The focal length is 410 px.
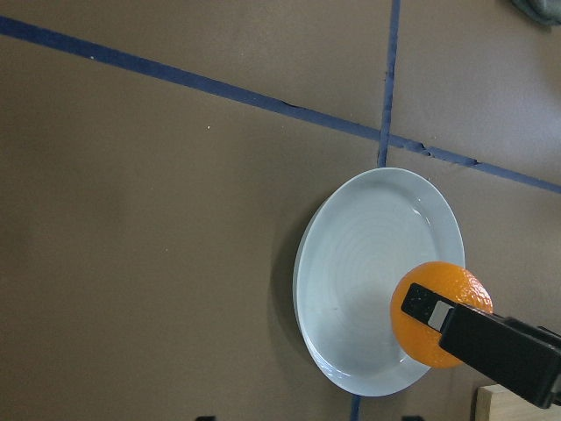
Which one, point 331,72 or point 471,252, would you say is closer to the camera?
point 331,72

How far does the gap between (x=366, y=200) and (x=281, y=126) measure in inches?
3.78

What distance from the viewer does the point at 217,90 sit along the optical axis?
28.1 cm

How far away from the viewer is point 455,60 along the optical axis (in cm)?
40.4

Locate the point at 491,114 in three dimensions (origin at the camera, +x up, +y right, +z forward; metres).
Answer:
(0.105, 0.224, 0.434)

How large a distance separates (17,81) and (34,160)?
4.4 centimetres

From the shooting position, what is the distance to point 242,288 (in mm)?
292

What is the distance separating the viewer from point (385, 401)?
36.2cm

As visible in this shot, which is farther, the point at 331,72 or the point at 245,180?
the point at 331,72

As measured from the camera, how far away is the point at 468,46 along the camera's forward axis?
1.356 feet

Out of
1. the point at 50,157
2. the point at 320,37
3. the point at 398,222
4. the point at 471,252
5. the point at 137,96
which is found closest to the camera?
the point at 50,157

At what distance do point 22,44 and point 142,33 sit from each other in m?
0.07

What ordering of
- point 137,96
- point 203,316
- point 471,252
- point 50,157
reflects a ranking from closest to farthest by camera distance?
point 50,157
point 137,96
point 203,316
point 471,252

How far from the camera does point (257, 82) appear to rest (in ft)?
0.97

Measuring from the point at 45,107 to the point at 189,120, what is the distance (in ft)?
0.27

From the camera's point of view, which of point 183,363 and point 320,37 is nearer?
point 183,363

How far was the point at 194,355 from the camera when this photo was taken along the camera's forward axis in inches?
10.82

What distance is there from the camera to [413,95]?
1.229 ft

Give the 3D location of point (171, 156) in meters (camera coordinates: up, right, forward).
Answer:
(0.037, -0.071, 0.265)

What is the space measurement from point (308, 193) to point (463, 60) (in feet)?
0.76

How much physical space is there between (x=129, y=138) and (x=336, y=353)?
226 mm

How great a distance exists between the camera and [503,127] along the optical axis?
0.45 metres

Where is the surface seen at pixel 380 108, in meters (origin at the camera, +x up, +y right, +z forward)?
(0.091, 0.087, 0.355)
